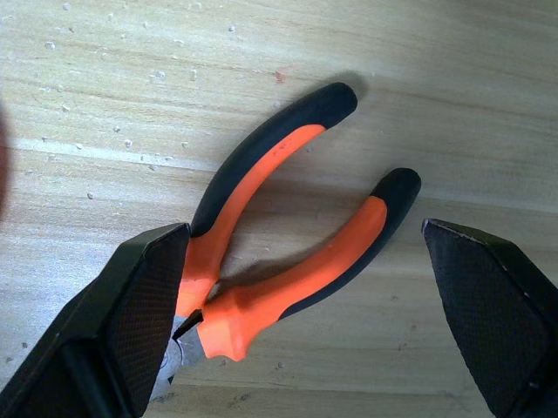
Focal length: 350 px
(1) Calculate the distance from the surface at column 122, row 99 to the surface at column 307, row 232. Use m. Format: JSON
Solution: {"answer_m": 0.077}
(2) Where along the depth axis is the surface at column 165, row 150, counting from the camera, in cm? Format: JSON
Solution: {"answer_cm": 11.5}
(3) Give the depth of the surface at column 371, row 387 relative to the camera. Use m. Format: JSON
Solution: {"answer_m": 0.142}
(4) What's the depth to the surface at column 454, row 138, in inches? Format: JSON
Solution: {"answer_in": 5.0}
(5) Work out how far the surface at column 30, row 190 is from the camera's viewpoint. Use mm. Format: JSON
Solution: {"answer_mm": 113}
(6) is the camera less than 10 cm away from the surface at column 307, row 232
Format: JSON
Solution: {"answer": false}
